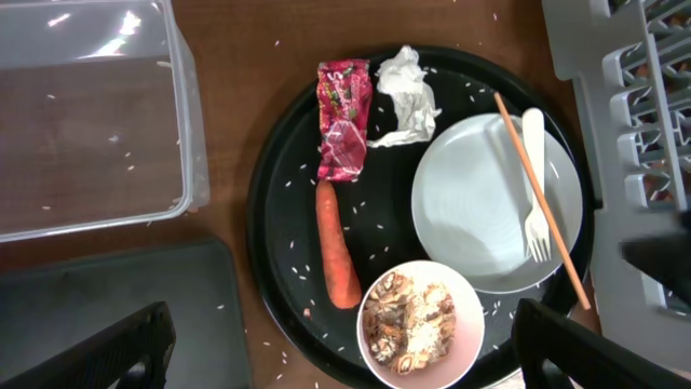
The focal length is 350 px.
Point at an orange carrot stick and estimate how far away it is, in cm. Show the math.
Pixel: (337, 243)
Edges: (316, 185), (349, 308)
Size in pixels = √((349 - 316)² + (308 - 185)²) = 127 px
Physical size ≈ 12.4 cm
Distance = focal length × physical size / size in pixels = 350 × 12.4 / 127 = 34.2 cm
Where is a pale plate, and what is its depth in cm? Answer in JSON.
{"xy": [475, 205], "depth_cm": 38.0}
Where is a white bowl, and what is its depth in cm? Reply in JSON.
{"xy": [466, 325], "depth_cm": 34.3}
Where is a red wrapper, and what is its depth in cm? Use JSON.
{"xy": [343, 120], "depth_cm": 36.1}
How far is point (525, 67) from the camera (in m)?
0.40
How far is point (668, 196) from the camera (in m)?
0.31
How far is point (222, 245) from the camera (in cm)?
35.4
